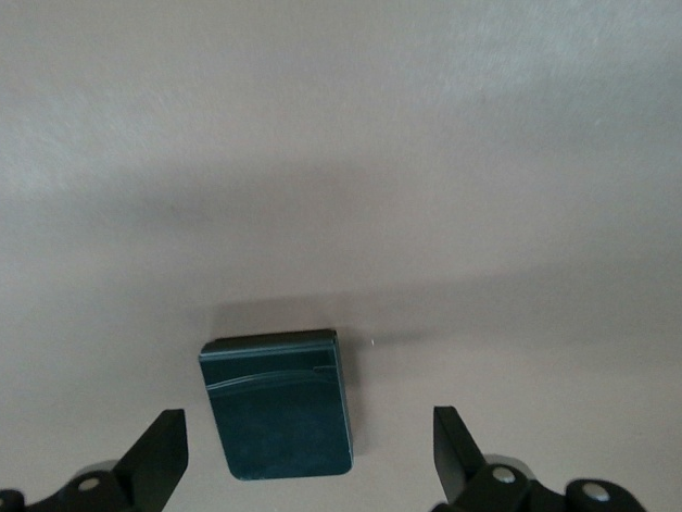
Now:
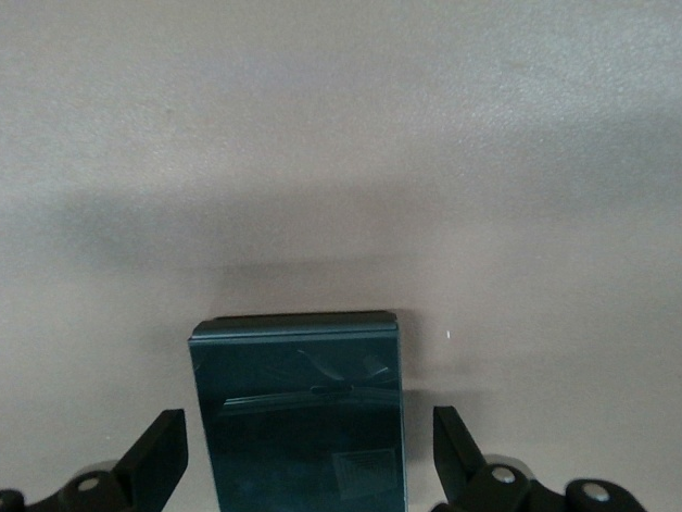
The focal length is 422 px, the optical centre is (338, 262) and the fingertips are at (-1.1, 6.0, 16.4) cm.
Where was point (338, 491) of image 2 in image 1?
[306, 453]
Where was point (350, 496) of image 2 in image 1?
[314, 454]
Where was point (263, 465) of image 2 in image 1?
[255, 435]
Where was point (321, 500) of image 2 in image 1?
[296, 457]
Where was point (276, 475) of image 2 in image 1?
[264, 442]
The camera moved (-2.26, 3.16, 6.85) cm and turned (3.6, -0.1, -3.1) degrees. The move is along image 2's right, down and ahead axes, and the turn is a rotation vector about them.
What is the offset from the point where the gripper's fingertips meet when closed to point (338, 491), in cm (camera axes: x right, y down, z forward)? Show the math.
Match in image 1: (306, 453)
Lens distortion: small
With the camera's turn undone = (306, 453) rotated by (-3.6, 0.1, 3.1) degrees = (294, 484)
Disparity in x = 294 - 338 = -44 px
Pixels from centre = 294 - 338 = -44 px
Depth = (focal length * move right - pixels from centre * move ahead) / disparity = (422 * (-2.26) - (-44) * 6.85) / (-44) = (-953.72 - (-301.4)) / (-44) = -652.32 / (-44) = 14.8 cm
Right of the camera = (x - centre x) * depth / focal length = (338 - 338) * 14.8 / 422 = 0.0 cm
Down from the camera = (y - centre y) * depth / focal length = (491 - 262) * 14.8 / 422 = 8.0 cm
From the fingertips = (right, down, depth) - fingertips = (0.0, 8.0, 14.8) - (-1.1, 6.0, 16.4) = (1.1, 2.0, -1.6) cm
Between the fingers? no
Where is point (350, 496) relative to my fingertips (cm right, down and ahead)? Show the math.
Match in image 1: (314, 454)
Lens distortion: small
With the camera's turn undone = (314, 454) rotated by (-3.6, 0.1, 3.1) degrees = (303, 485)
Disparity in x = 303 - 350 = -47 px
Pixels from centre = 303 - 338 = -35 px
Depth = (focal length * move right - pixels from centre * move ahead) / disparity = (422 * (-2.26) - (-35) * 6.85) / (-47) = (-953.72 - (-239.75)) / (-47) = -713.97 / (-47) = 15.2 cm
Right of the camera = (x - centre x) * depth / focal length = (350 - 338) * 15.2 / 422 = 0.4 cm
Down from the camera = (y - centre y) * depth / focal length = (496 - 262) * 15.2 / 422 = 8.4 cm
From the fingertips = (right, down, depth) - fingertips = (0.4, 8.4, 15.2) - (-1.1, 6.0, 16.4) = (1.5, 2.4, -1.2) cm
Between the fingers? no
